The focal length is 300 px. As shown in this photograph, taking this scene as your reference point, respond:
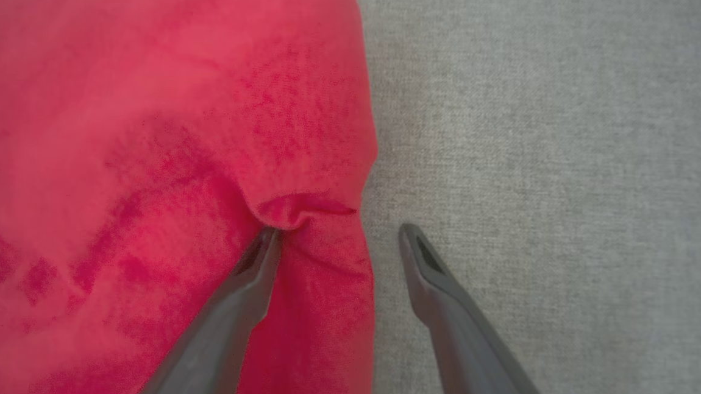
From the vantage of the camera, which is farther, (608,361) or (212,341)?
(608,361)

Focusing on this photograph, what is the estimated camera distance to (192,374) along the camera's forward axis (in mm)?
57

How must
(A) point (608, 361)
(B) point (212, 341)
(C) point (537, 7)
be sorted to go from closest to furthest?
(B) point (212, 341), (A) point (608, 361), (C) point (537, 7)

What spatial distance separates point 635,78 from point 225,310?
0.477ft

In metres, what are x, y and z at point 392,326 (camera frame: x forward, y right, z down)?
(0.092, 0.014, 0.042)

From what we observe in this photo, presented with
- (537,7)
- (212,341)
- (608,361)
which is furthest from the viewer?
(537,7)

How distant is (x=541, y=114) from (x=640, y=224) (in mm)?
47

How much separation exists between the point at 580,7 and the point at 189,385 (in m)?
0.16

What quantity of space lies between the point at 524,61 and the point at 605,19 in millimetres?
33

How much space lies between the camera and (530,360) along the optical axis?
8.7 cm

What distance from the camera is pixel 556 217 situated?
92 mm

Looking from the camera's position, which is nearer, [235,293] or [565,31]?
[235,293]

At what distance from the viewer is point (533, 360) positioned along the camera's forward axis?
87 mm

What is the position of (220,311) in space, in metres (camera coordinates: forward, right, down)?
(0.071, -0.032, 0.029)

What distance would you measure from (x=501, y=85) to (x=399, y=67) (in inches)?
1.36

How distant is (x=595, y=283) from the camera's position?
0.09 m

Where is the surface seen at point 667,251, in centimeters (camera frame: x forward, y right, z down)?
(8.8, 10.0, 1.7)

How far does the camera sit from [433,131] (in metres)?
0.10

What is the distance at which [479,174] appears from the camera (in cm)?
9.7

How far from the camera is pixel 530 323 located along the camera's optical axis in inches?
3.48

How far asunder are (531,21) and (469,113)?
4.0 centimetres

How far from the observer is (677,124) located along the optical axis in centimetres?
9.3

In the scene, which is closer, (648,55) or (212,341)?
(212,341)
